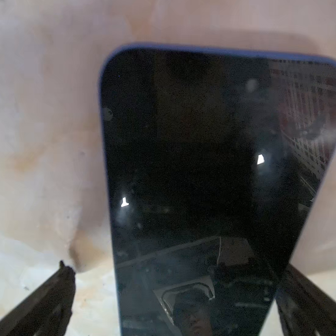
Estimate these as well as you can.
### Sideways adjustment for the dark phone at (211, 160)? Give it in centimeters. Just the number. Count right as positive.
1.2

